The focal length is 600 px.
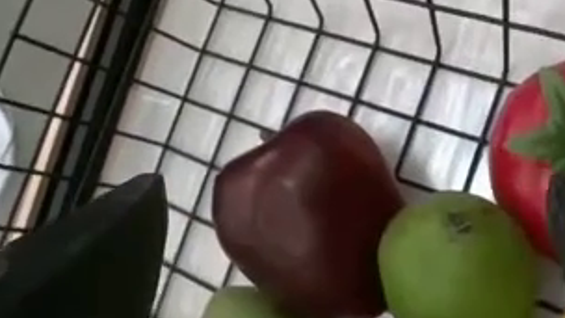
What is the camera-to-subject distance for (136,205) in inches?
3.70

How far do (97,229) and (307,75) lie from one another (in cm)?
20.1

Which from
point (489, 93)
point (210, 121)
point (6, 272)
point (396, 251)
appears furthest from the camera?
point (210, 121)

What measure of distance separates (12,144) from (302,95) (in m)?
1.393

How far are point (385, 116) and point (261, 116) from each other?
5.9 cm

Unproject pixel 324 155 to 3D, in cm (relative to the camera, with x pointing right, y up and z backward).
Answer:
(1.4, 0.2, -20.2)

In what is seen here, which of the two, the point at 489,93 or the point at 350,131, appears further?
the point at 489,93

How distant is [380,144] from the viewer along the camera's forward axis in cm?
25.7

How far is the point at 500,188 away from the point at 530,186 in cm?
1.1

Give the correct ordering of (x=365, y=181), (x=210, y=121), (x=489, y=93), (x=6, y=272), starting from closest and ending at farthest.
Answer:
(x=6, y=272) < (x=365, y=181) < (x=489, y=93) < (x=210, y=121)

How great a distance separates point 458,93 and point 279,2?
0.098 m

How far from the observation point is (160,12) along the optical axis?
0.313 metres

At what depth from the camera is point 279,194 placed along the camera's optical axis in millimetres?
200

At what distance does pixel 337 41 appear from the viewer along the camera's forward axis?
10.69 inches

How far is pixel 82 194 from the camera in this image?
0.308m

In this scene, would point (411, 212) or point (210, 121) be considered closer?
point (411, 212)

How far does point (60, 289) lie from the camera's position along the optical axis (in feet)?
0.239

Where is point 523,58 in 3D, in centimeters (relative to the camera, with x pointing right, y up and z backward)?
(9.7, 4.0, -23.6)

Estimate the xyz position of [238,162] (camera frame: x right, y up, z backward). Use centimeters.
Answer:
(-1.5, -0.1, -21.3)

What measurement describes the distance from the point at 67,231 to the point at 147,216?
0.054 ft

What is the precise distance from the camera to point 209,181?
289 mm

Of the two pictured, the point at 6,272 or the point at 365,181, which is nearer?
the point at 6,272

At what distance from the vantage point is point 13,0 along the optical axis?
5.198 feet
